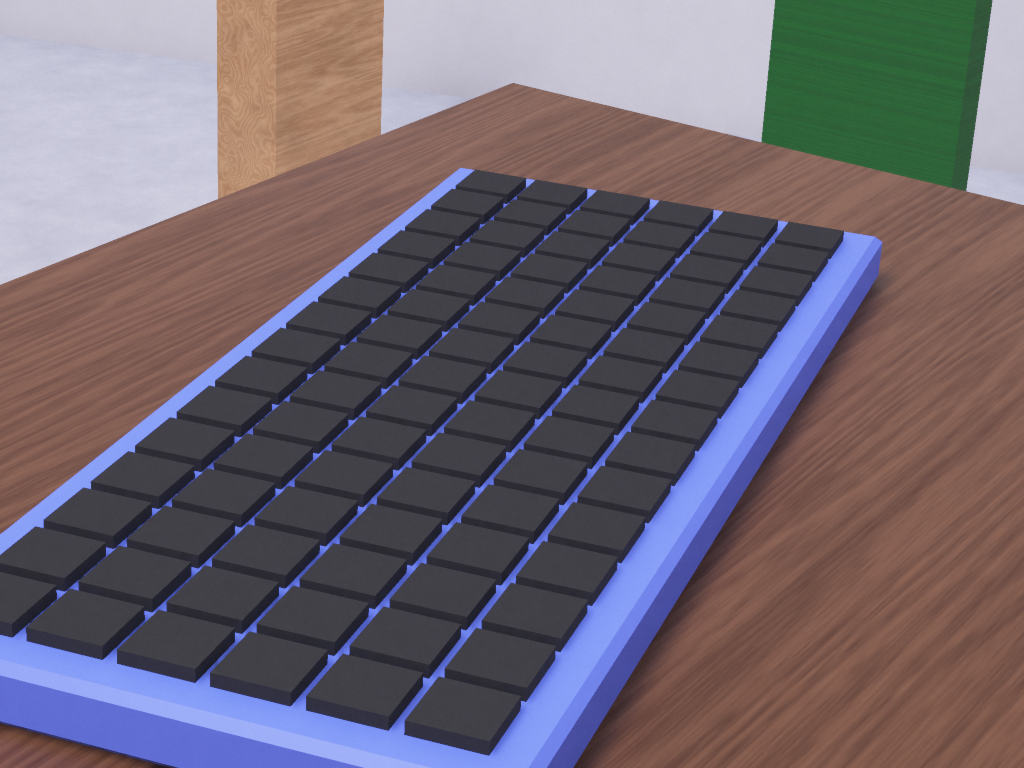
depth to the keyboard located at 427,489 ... 47.8 cm
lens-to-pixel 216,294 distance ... 61.5 cm
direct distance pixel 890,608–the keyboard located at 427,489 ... 10.1 cm
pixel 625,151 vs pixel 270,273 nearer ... Pixel 270,273
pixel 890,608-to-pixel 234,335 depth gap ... 11.5 cm
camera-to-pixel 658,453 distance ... 49.9 cm
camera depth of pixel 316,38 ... 272.7 cm
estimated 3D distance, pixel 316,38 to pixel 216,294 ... 215.3 cm
